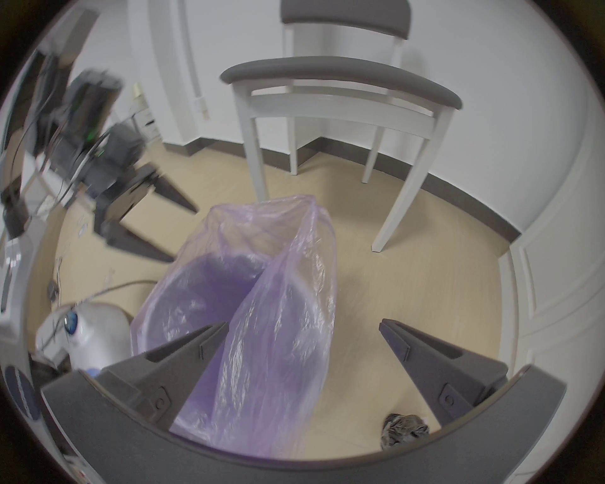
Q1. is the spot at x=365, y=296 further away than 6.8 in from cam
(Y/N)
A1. Y

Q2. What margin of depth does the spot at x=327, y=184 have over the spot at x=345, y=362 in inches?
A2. ~14.4 in

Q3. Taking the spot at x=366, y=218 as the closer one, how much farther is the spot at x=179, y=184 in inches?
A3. ~6.7 in

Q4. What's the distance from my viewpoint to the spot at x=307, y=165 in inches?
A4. ~30.6 in

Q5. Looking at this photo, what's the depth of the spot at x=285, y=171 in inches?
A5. ~29.3 in

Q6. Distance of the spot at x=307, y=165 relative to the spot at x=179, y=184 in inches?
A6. ~27.8 in

